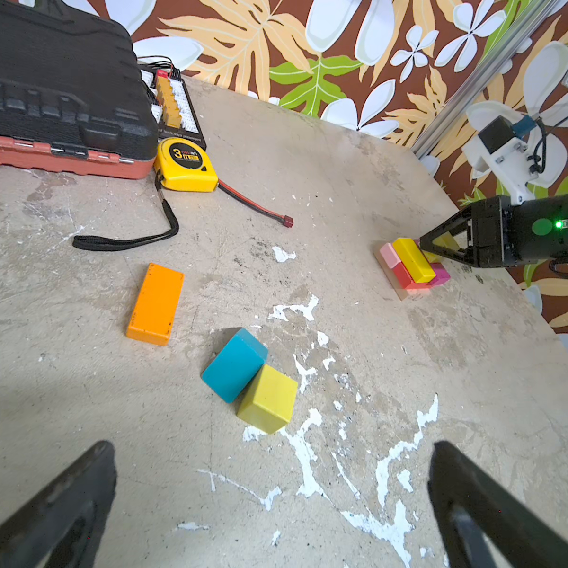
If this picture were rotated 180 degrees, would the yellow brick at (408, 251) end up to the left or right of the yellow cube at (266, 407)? left
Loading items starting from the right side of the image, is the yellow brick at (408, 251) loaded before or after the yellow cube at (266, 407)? before
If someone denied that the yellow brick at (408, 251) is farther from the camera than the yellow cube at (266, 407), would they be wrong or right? wrong
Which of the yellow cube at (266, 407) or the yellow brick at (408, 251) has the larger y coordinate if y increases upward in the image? the yellow brick
